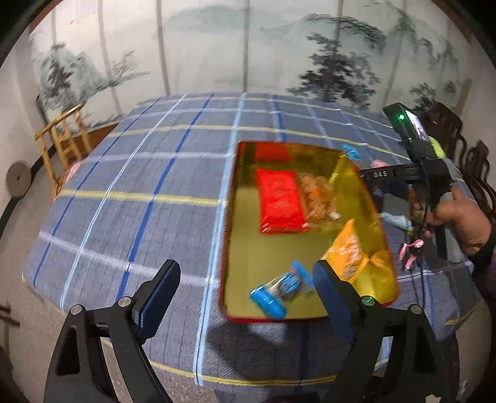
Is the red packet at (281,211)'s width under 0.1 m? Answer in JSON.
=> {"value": true}
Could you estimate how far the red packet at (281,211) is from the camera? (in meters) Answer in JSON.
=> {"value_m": 0.23}
